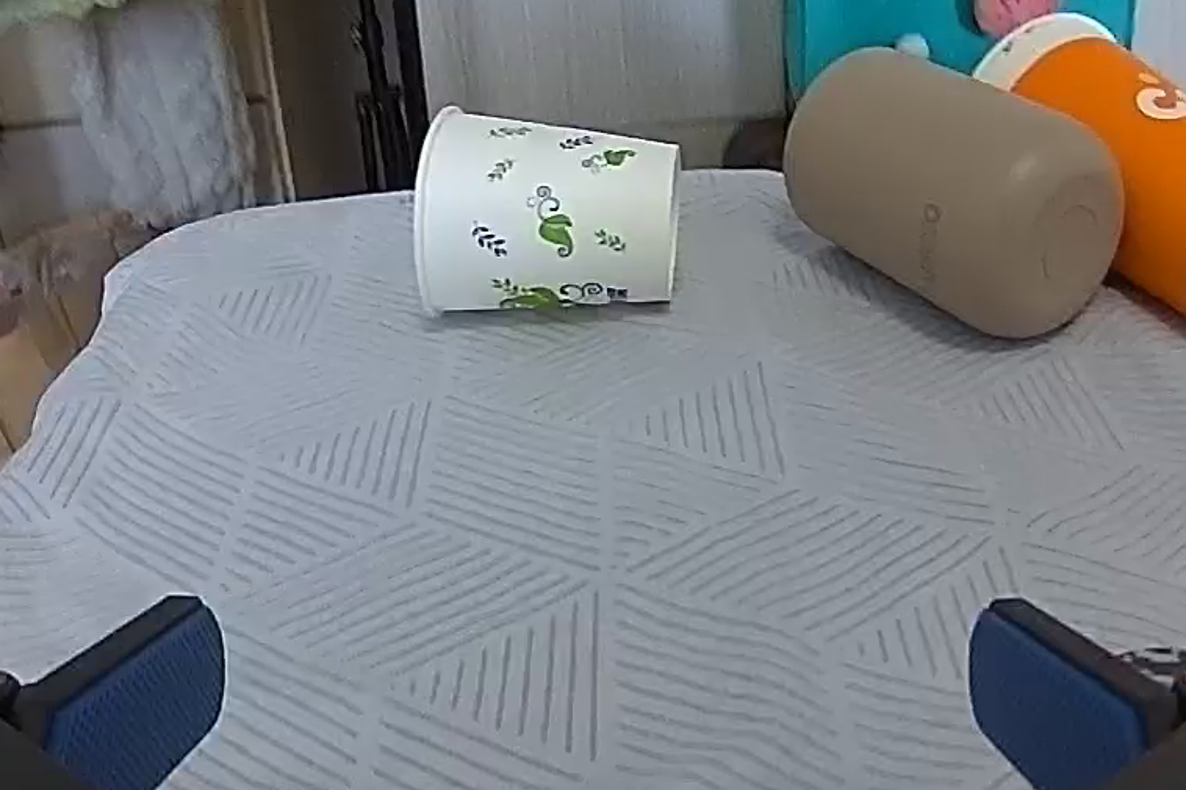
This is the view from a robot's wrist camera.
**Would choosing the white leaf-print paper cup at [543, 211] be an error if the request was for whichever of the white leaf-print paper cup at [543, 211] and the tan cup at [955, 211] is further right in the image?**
yes

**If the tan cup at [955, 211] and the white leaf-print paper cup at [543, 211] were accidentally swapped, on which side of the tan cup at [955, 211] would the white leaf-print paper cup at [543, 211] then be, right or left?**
right

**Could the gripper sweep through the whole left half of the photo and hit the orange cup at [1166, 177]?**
no

